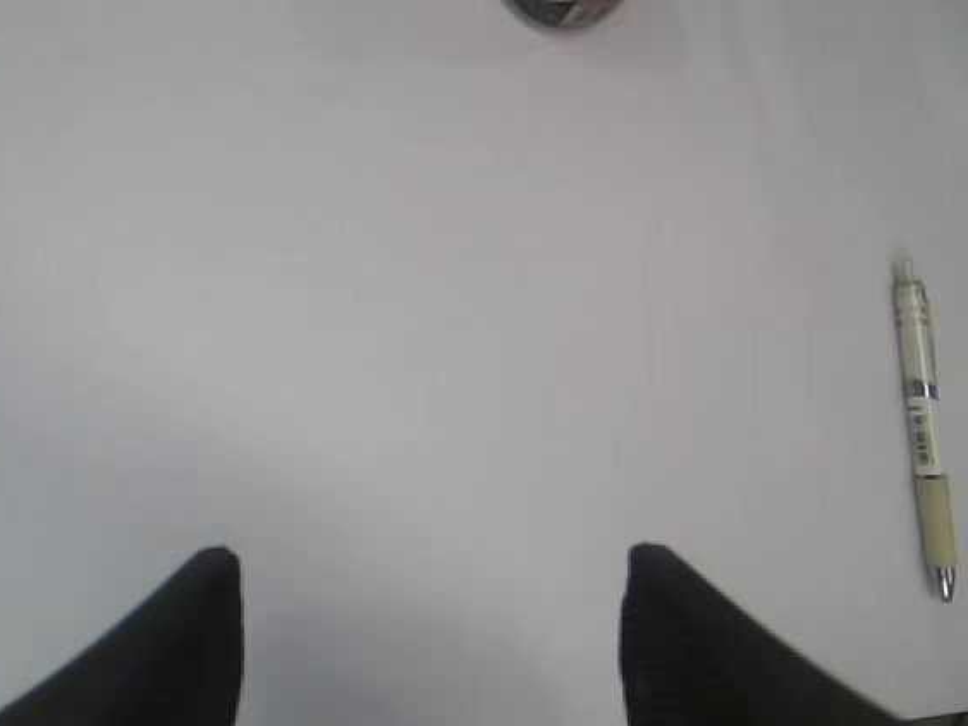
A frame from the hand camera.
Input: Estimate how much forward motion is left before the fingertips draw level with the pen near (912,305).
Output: In the pointing direction, the distance still to close between the jaws and the pen near (912,305) is 9.6 inches.
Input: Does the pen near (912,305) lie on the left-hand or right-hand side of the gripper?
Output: The side of the gripper that the pen near (912,305) is on is the right.
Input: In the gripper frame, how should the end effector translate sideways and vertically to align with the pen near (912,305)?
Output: To line the gripper up with the pen near (912,305) in its own frame, it should move 7.9 inches to the right and 0.9 inches down.
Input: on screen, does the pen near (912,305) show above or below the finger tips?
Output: The pen near (912,305) appears above the finger tips in the picture.
